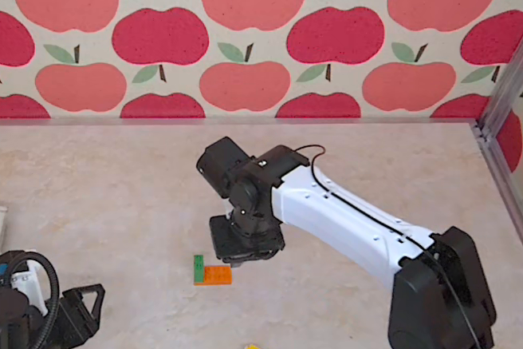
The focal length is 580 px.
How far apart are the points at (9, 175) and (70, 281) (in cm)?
28.6
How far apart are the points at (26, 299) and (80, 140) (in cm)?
59.9
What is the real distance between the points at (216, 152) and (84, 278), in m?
0.374
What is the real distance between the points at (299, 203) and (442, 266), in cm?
15.9
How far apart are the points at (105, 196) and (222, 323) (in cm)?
34.0
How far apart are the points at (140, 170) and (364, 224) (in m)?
0.627
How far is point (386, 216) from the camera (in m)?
0.603
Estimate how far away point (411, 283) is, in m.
0.531
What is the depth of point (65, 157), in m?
1.188
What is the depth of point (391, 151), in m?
1.189
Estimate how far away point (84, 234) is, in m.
1.067
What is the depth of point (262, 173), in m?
0.690
